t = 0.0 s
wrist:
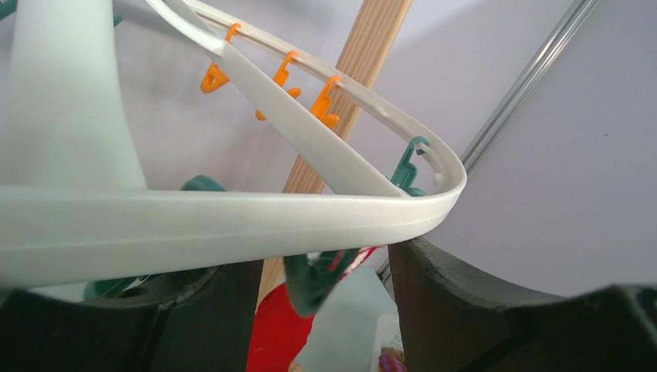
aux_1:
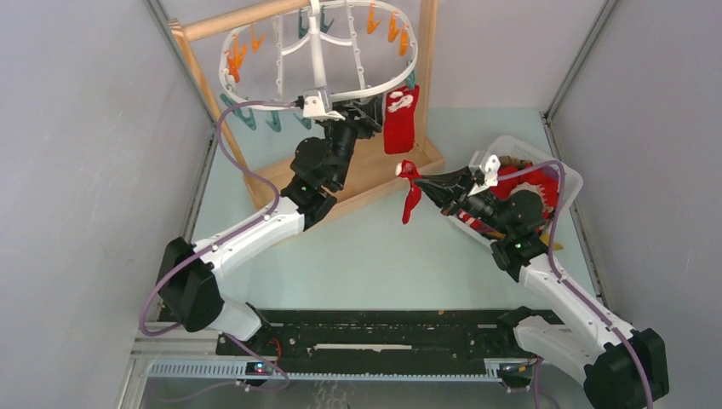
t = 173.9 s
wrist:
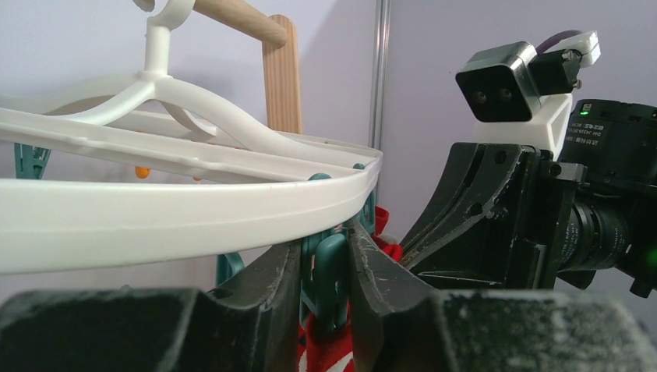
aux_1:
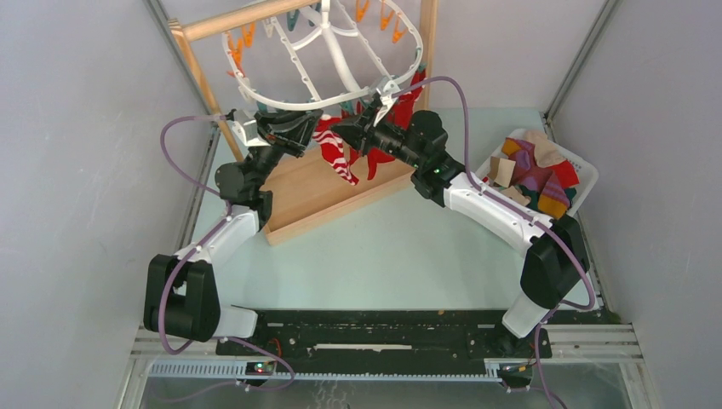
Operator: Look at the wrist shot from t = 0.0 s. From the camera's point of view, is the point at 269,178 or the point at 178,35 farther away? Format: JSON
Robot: {"value": "point at 269,178"}
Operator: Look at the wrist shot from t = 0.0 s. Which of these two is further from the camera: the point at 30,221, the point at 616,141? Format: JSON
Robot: {"value": "point at 616,141"}
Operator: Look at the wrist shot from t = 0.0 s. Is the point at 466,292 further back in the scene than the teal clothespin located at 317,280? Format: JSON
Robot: {"value": false}
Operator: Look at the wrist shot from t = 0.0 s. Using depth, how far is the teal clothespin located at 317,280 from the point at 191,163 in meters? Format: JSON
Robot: {"value_m": 0.450}
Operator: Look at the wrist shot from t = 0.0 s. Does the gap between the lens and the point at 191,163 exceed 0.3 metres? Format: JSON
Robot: {"value": true}
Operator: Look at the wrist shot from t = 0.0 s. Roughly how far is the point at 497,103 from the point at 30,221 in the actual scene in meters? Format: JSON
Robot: {"value_m": 0.837}
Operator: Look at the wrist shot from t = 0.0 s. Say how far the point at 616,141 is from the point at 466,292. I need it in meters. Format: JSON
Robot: {"value_m": 0.715}
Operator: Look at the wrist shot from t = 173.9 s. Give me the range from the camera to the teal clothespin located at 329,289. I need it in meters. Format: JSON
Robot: {"value_m": 0.120}
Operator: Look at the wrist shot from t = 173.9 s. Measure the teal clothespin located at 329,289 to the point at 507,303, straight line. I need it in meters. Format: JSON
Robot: {"value_m": 0.092}
